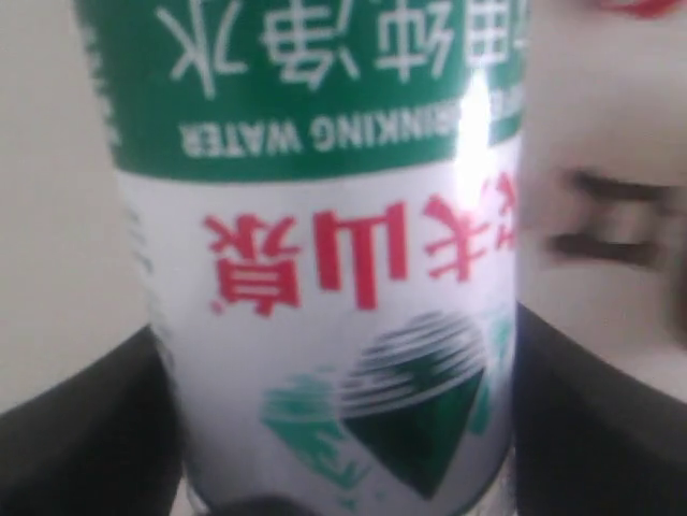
the spot at pixel [37, 192] depth: 27.7 cm.
the spot at pixel [356, 405] distance from viewpoint: 7.5 cm.
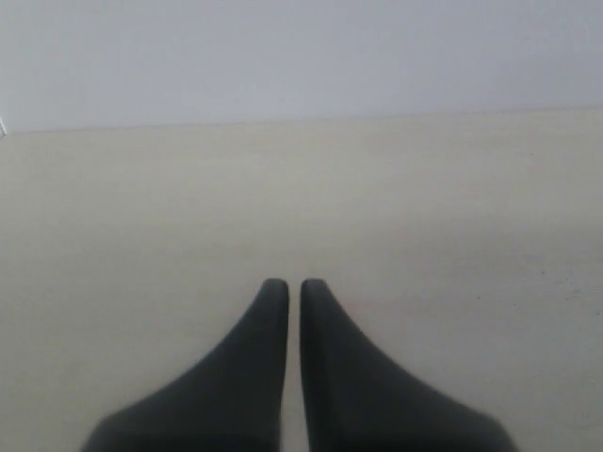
the spot at pixel [465, 306] depth: 36.2 cm.
the spot at pixel [455, 371] distance from viewpoint: 31.5 cm.
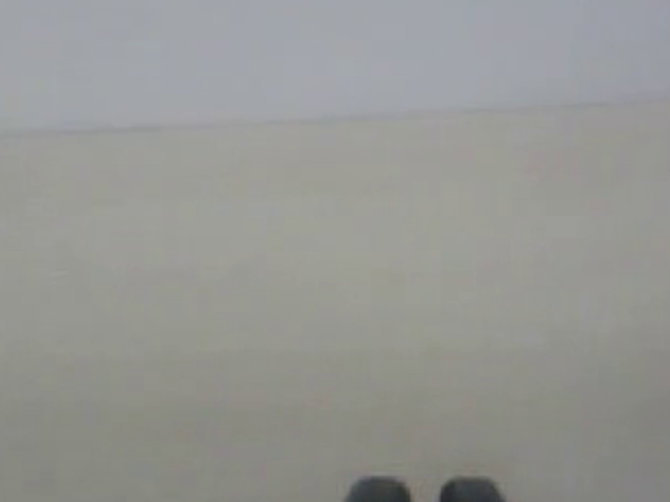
the spot at pixel [666, 363] depth: 43.7 cm.
the spot at pixel [118, 212] distance from viewpoint: 61.1 cm.
